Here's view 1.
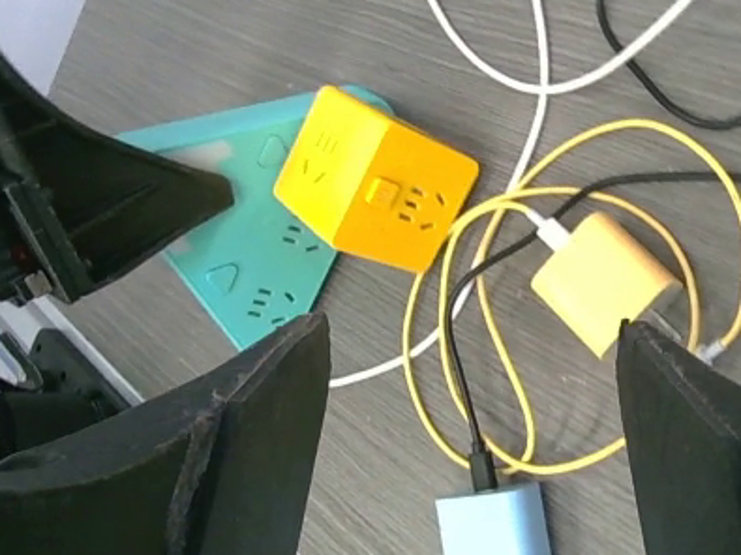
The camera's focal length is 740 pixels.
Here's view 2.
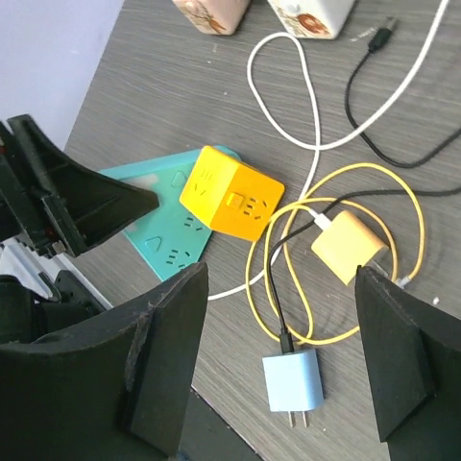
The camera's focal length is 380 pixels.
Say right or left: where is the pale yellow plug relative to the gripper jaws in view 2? Right.
